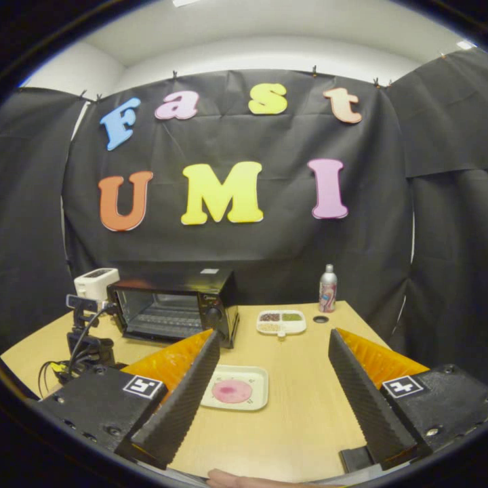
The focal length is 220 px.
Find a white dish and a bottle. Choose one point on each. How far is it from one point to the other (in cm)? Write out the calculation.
White dish: at (284, 327), depth ≈ 63.0 cm
Bottle: at (329, 278), depth ≈ 72.4 cm
Difference across the image ≈ 22.3 cm
Depth difference = 72.4 − 63.0 = 9.4 cm
Distance = √(difference across the image² + depth difference²) = √(22.3² + 9.4²) = 24.2 cm
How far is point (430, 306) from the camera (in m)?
0.744
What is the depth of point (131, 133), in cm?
76.5
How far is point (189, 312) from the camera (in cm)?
66.3
